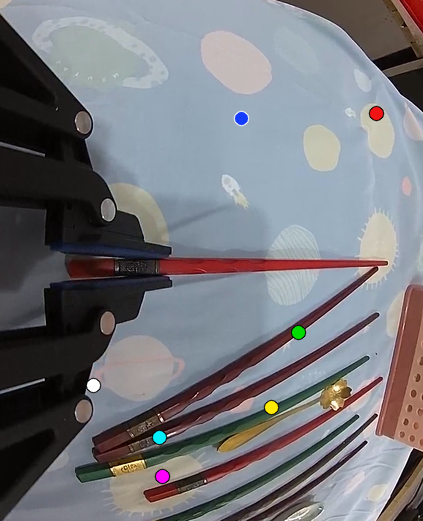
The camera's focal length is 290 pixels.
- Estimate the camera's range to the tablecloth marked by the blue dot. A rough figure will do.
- about 143 mm
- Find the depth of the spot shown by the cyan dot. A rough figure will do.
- about 131 mm
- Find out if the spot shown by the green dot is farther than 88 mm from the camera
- yes
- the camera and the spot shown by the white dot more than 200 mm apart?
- no
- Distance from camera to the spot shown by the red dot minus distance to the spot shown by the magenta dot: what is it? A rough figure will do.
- about 70 mm
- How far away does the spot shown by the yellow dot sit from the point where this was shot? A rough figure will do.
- about 168 mm
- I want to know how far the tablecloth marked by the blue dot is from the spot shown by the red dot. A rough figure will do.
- about 158 mm
